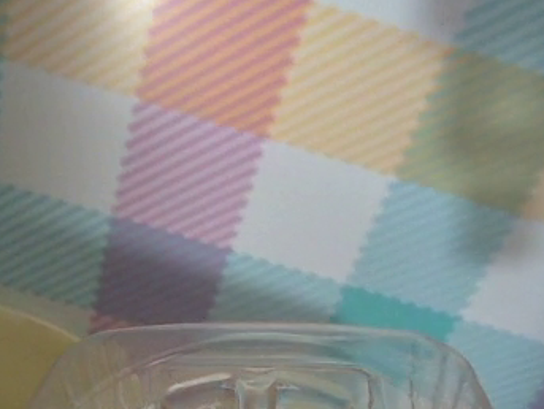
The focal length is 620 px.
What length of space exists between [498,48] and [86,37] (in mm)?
248

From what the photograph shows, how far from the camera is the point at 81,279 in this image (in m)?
0.46

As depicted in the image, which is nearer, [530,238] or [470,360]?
[530,238]

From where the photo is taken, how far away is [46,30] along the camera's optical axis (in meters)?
0.39

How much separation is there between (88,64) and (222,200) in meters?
0.12

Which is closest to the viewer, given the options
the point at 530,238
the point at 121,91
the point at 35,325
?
the point at 35,325

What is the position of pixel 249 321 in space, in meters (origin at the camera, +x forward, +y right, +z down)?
(0.469, -0.017, 0.089)

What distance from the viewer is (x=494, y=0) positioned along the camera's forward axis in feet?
1.22

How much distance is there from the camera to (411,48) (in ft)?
1.26

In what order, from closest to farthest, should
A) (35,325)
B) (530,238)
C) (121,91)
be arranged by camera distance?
(35,325) < (121,91) < (530,238)

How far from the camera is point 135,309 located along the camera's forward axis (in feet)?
1.54

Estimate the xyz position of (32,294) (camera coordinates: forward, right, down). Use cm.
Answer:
(46.8, -18.6, 6.9)

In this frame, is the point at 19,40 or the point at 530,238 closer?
the point at 19,40

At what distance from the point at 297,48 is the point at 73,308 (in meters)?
0.26

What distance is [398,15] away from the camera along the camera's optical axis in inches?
14.84

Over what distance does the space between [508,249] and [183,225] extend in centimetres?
22.5

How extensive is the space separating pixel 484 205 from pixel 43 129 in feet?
0.98

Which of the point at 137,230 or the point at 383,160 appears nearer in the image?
the point at 383,160

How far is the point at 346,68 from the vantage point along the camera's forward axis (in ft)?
1.28

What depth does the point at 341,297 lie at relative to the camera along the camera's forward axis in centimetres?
45.7

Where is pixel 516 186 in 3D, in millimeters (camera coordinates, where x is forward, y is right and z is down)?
(416, 158, -11)

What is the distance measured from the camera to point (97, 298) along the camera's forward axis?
18.41 inches

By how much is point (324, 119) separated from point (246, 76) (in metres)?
0.06
